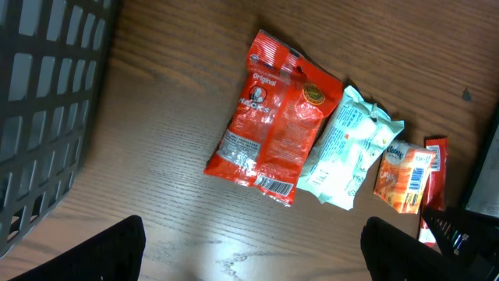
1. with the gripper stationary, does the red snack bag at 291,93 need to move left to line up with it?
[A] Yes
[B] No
[A]
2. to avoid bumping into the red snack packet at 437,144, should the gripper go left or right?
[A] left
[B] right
[A]
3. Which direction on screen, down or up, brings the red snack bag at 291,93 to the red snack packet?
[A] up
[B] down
[B]
